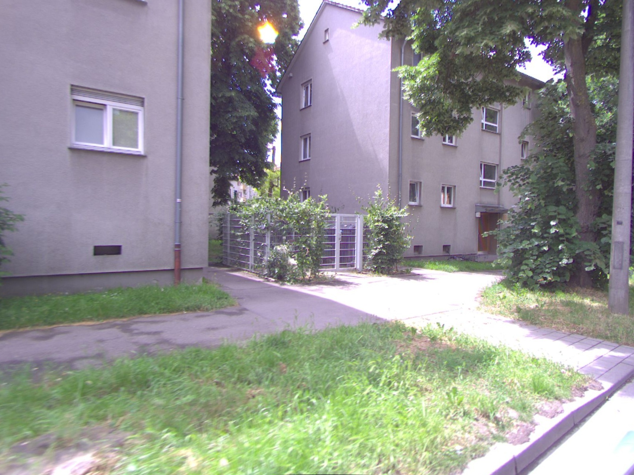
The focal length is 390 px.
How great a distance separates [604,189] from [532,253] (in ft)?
7.20

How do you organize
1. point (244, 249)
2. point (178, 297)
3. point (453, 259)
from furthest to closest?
1. point (453, 259)
2. point (244, 249)
3. point (178, 297)

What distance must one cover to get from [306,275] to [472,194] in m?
11.5

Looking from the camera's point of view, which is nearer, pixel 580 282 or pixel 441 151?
pixel 580 282

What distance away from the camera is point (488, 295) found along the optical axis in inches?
311

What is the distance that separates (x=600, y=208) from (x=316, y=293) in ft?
22.2

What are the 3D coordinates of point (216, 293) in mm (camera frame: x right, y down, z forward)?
(-1739, 937, 6896)

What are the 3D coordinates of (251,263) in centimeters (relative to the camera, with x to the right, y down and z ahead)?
(-186, 70, 1117)

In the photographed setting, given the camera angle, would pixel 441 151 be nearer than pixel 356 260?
No

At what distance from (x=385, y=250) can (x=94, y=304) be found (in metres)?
7.59

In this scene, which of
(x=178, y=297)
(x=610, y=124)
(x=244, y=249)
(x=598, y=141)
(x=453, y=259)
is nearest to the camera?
(x=178, y=297)

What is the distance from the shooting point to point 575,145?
868 cm

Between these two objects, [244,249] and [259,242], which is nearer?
[259,242]

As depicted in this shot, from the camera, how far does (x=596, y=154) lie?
319 inches

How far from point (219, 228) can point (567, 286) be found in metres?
10.2

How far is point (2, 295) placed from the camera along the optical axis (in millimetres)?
6515

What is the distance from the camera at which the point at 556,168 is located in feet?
31.6

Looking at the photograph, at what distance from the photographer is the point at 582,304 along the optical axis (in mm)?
6629

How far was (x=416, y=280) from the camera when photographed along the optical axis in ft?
33.0

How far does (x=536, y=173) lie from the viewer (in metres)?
9.11

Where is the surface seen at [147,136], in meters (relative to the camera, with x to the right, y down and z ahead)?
(-3.22, -1.86, 7.57)

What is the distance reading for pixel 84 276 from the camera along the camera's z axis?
23.4 ft

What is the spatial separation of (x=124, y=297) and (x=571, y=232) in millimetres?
8689
